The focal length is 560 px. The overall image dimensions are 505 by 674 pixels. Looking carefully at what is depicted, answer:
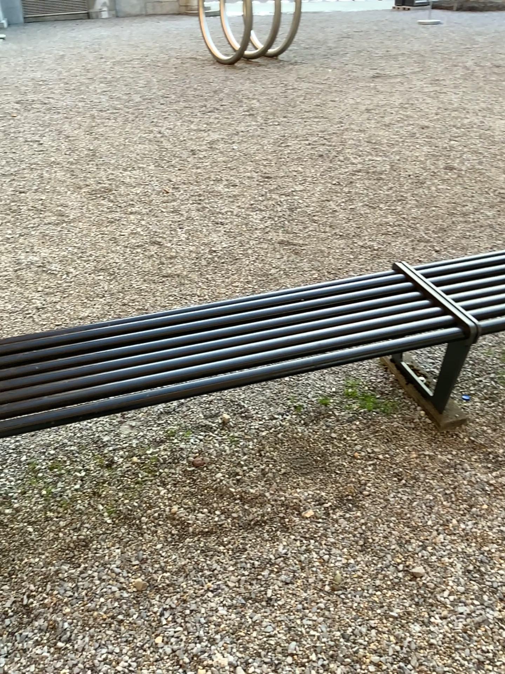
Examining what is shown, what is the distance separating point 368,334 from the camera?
1911 mm

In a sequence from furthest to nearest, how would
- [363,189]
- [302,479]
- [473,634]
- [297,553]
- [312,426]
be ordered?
[363,189] > [312,426] > [302,479] > [297,553] > [473,634]

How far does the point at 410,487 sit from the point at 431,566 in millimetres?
311

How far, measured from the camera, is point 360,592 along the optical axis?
1.61 m

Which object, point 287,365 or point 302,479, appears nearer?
point 287,365

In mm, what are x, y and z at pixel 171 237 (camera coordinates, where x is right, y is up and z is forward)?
(-555, 639, 3830)

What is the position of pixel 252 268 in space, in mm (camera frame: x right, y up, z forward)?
(7, 375, 3412)

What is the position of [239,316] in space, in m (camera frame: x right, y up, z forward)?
(-0.04, 0.05, 2.06)

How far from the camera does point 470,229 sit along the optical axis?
3811mm

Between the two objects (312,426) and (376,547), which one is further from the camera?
(312,426)

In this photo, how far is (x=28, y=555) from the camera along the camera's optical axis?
1762mm

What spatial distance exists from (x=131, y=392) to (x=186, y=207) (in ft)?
9.27

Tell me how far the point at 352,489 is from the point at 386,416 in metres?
0.44

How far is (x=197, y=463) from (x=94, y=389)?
0.56 meters

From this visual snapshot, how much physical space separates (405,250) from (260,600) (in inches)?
101

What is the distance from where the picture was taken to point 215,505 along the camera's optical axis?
1.89 m

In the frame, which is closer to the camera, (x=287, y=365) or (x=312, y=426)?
(x=287, y=365)

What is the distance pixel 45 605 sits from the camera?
5.30 ft

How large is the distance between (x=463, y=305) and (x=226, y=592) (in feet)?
4.16

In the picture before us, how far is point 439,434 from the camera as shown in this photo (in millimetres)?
2170

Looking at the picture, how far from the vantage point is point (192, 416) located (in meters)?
2.28

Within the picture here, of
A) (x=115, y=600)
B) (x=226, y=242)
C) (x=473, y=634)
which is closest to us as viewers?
(x=473, y=634)

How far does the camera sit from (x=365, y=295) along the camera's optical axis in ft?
7.15
